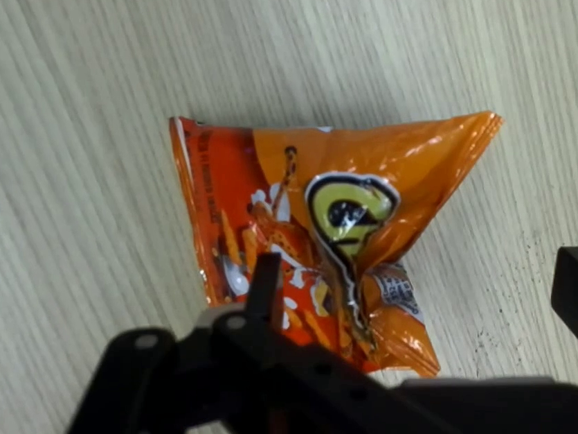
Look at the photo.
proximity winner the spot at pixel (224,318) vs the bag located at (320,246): The spot at pixel (224,318)
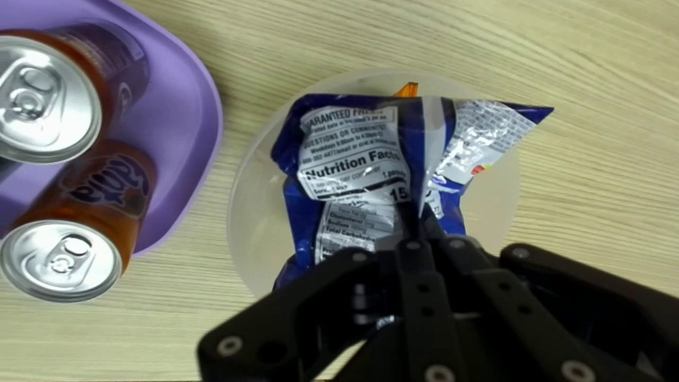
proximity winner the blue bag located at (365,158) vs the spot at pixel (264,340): The spot at pixel (264,340)
